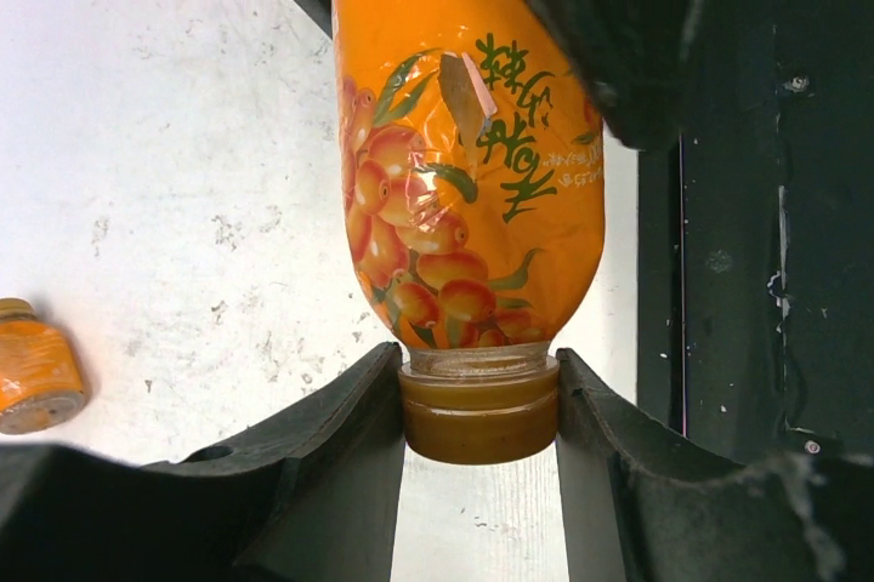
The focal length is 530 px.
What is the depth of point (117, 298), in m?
0.478
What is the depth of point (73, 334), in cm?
48.6
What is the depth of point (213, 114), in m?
0.472
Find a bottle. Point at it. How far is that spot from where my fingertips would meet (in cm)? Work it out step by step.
Where the fingertips would meet: pixel (479, 357), depth ~ 14.9 cm
Bottle: pixel (33, 378), depth ~ 43.0 cm
Ahead = object depth - fingertip depth = 43.0 - 14.9 = 28.1 cm
Right of the fingertips ~ -37.9 cm
Down from the fingertips ~ 5.1 cm
Straight-line distance = sqrt(ahead**2 + right**2 + down**2) = sqrt(28.1**2 + (-37.9)**2 + 5.1**2) = 47.5 cm
